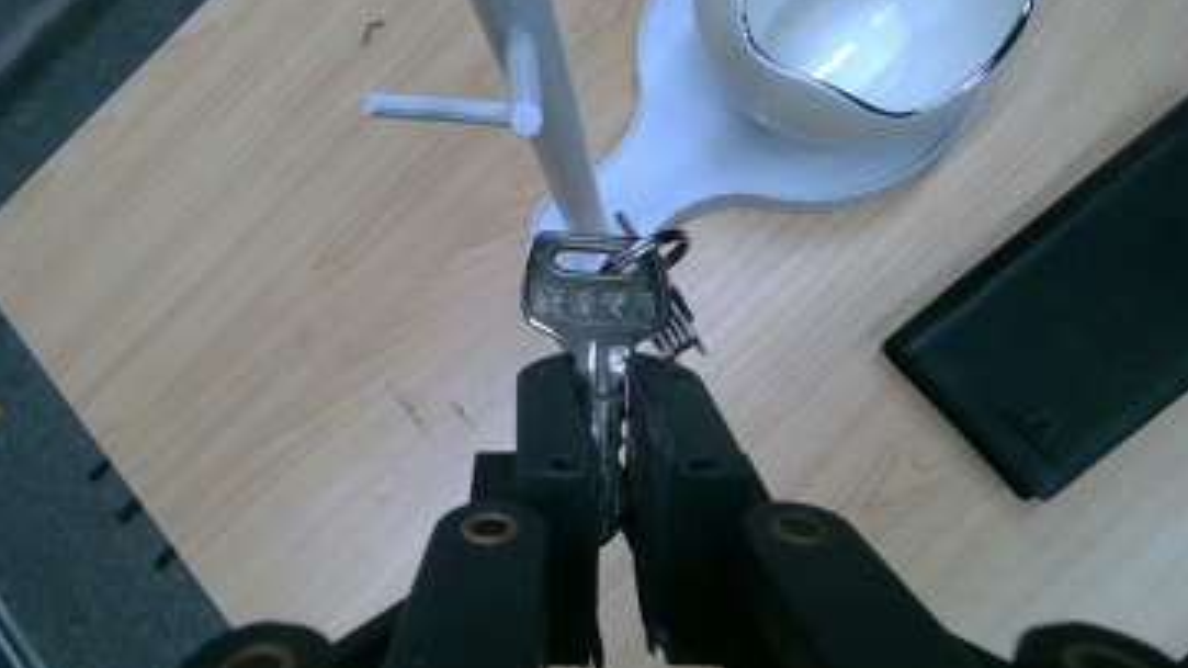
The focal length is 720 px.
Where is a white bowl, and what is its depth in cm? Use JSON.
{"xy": [847, 57], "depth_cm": 34.5}
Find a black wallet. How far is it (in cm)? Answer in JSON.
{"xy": [1071, 337], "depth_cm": 31.1}
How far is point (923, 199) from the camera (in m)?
0.345
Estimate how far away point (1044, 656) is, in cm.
5.9
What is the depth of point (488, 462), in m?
0.101
